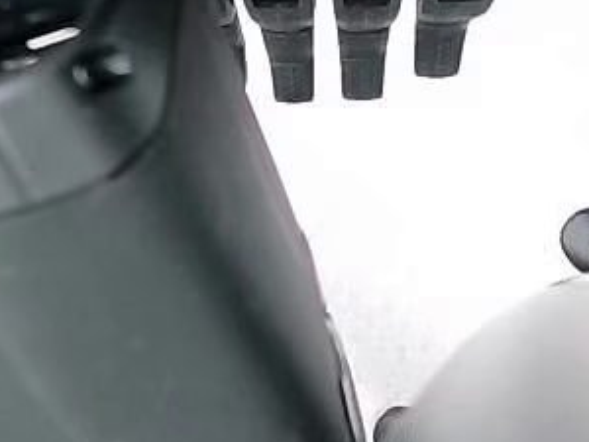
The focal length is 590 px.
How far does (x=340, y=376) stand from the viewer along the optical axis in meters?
0.089

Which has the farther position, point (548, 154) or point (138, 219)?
point (548, 154)

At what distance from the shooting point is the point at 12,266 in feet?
0.194

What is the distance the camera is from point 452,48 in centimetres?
14.7

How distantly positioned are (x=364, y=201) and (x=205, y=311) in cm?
56.0

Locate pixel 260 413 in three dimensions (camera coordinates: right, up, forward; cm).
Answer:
(-0.4, -2.4, 7.6)

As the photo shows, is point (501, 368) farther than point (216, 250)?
Yes

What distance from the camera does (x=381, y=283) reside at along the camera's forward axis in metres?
0.616

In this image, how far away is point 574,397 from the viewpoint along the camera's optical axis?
0.330 ft

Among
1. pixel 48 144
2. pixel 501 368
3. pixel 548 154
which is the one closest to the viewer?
pixel 48 144

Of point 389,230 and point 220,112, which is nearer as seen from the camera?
point 220,112

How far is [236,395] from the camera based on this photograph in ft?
0.241

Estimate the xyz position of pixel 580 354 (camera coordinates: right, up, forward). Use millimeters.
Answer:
(54, -25, 116)

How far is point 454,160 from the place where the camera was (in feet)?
1.888

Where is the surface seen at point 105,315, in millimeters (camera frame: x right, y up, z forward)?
(-20, -10, 63)

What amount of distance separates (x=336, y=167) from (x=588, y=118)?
24.6cm

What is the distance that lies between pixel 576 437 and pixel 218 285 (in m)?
0.060

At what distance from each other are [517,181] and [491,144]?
42 mm

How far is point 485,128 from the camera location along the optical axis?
22.07 inches

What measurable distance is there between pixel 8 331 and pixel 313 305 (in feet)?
0.123

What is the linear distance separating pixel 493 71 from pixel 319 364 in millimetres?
532

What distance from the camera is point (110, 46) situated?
5.4cm

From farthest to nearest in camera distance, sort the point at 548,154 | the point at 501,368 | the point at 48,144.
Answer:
the point at 548,154 → the point at 501,368 → the point at 48,144
